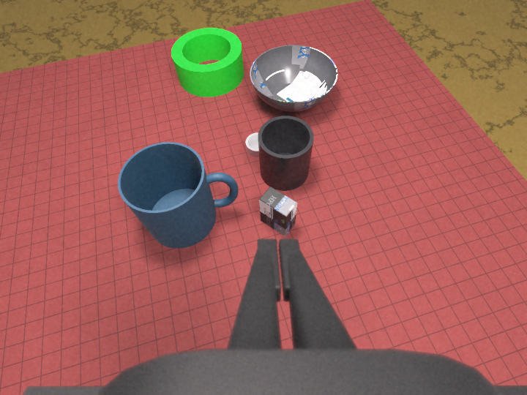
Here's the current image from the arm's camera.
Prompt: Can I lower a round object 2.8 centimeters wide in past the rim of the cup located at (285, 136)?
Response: yes

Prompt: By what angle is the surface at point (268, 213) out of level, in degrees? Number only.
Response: 90

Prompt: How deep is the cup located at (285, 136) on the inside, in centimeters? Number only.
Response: 6.6

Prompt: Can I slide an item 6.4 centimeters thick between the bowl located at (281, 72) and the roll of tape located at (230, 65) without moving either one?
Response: no

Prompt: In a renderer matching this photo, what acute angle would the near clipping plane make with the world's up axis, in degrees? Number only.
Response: 59

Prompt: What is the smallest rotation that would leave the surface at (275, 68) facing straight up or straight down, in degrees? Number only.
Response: 51

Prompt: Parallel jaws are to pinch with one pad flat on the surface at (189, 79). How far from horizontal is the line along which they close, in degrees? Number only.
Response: 0

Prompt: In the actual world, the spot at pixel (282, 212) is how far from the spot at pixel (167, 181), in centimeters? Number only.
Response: 15.7

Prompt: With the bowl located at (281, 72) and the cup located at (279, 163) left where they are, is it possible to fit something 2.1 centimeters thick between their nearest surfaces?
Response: yes

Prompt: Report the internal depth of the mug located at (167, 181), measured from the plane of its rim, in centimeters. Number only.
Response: 8.9

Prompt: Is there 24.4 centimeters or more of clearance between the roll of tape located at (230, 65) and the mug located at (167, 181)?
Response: no

